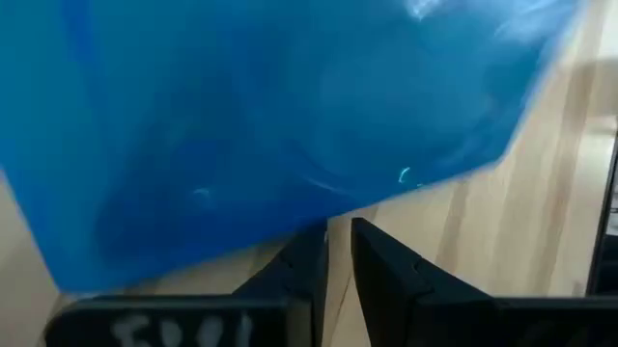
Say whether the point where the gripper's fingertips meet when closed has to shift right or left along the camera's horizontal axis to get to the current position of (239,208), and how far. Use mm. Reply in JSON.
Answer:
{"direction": "left", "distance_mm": 34}

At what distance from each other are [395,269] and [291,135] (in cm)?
6.1

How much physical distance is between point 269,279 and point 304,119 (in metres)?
0.066

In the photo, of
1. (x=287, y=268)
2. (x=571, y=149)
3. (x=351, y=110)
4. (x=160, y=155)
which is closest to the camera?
(x=287, y=268)

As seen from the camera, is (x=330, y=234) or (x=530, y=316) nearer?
(x=530, y=316)

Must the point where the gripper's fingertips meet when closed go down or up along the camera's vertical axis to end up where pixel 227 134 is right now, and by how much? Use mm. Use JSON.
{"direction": "up", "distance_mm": 33}

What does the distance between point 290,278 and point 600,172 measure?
22.8 cm

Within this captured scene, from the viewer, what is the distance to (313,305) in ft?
0.209

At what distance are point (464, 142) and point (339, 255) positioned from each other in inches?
3.47

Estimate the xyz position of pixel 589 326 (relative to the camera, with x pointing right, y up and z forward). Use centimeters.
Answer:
(3.2, -1.7, 3.6)

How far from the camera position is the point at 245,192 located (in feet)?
0.346

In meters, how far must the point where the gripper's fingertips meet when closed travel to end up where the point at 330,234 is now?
0.008

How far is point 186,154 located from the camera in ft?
0.319

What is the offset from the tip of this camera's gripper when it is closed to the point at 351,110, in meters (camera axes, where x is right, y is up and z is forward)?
(0.005, 0.045, 0.013)

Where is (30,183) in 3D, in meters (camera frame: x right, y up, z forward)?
(-0.073, -0.002, 0.080)

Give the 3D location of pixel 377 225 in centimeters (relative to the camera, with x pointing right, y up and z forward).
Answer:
(2.7, -2.0, 12.8)

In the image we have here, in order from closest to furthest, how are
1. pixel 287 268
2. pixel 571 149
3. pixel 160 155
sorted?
pixel 287 268, pixel 160 155, pixel 571 149

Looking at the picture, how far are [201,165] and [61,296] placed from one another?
0.167ft

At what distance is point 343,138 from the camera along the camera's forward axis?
0.122 m

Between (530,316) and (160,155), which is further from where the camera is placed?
(160,155)

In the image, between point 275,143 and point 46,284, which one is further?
point 275,143

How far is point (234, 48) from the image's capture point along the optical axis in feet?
0.332

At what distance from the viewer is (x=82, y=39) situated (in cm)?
8.3

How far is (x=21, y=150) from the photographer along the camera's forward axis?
7.9 cm

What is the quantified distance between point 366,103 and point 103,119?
0.090 m

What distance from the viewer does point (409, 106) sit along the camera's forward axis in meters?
0.136

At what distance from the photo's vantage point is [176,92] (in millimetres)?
95
